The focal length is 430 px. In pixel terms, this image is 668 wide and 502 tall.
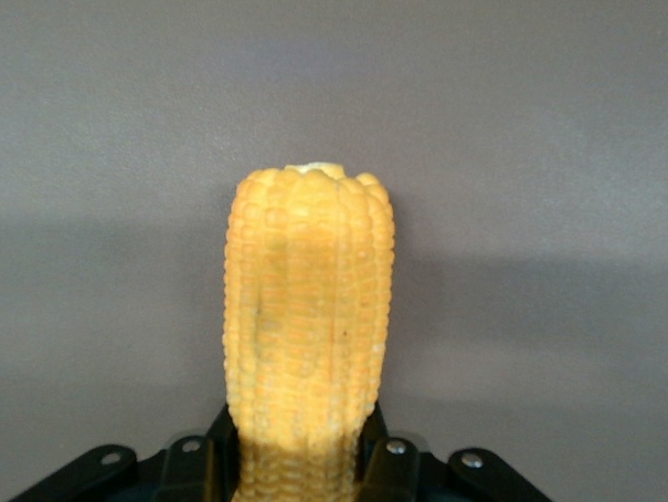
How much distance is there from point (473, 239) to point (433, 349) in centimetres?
4.4

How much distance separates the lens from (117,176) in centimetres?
15.7

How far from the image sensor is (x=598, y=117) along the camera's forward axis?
153 millimetres

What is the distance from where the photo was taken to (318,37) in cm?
15.2

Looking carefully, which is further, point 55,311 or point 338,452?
point 55,311

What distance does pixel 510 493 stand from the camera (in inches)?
3.73

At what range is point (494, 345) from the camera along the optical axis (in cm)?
16.1

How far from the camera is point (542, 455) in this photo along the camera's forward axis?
0.164 m

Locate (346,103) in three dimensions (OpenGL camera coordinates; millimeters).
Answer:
(4, 53, -154)

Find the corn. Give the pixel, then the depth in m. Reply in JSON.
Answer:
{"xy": [308, 311], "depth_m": 0.118}

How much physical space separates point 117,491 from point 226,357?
43 mm

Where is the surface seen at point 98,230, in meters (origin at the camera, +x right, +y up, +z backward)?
(-0.088, 0.008, -0.159)

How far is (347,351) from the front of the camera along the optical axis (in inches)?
4.81

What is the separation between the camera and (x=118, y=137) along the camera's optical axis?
0.156 metres

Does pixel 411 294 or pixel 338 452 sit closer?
pixel 338 452

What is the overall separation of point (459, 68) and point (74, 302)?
167 mm

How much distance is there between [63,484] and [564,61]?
0.642 ft
